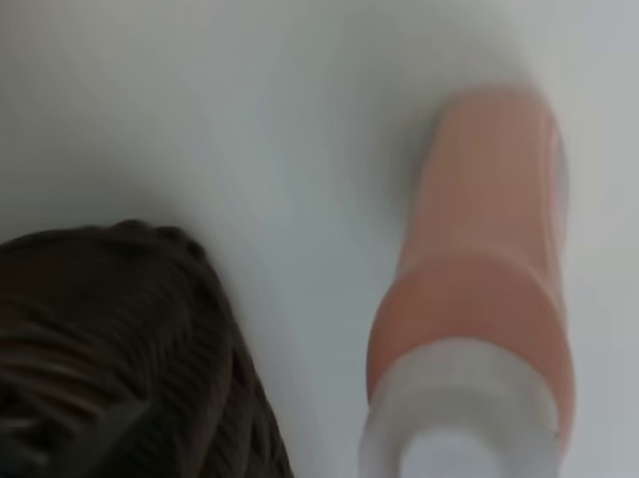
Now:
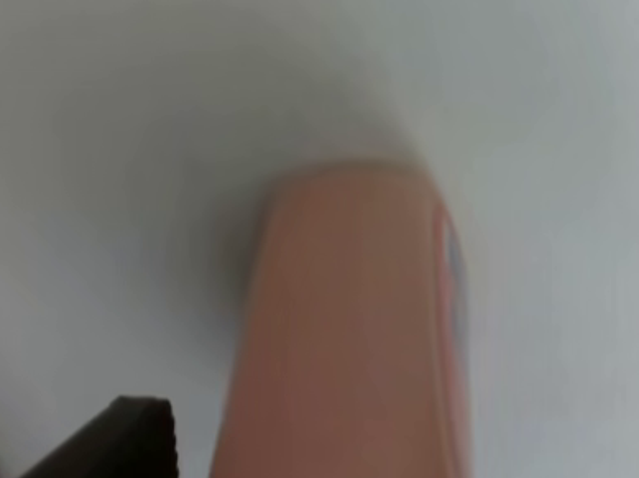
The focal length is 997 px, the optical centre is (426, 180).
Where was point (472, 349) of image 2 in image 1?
[577, 234]
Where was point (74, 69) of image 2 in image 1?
[331, 21]
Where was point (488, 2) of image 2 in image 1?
out of view
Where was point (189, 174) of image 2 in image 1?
[395, 95]
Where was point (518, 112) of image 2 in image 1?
[616, 60]
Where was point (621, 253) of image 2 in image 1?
out of view
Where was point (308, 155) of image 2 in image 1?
[473, 85]
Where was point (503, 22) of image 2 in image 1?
out of view
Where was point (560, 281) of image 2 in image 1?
out of view
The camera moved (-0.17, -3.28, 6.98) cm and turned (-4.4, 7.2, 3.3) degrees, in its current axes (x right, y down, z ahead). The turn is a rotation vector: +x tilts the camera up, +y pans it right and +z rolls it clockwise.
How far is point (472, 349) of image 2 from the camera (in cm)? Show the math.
Same point in image 1: (577, 234)
Lens distortion: small
Without the rotation = (577, 234) rotated by (4.4, -7.2, -3.3) degrees = (451, 152)
Disparity in y = 152 - 349 = -197 px
Pixels from centre = 152 - 180 = -28 px
Depth = (focal length * move down - pixels from centre * move ahead) / disparity = (997 * (-3.28) - (-28) * 6.98) / (-197) = (-3270.16 - (-195.44)) / (-197) = -3074.72 / (-197) = 15.6 cm
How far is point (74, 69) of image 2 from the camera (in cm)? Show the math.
Same point in image 1: (331, 21)
Lens distortion: small
Without the rotation = (331, 21) rotated by (4.4, -7.2, -3.3) degrees = (188, -53)
Disparity in y = -53 - 69 = -122 px
Pixels from centre = -53 - 180 = -233 px
Depth = (focal length * move down - pixels from centre * move ahead) / disparity = (997 * (-3.28) - (-233) * 6.98) / (-122) = (-3270.16 - (-1626.34)) / (-122) = -1643.82 / (-122) = 13.5 cm
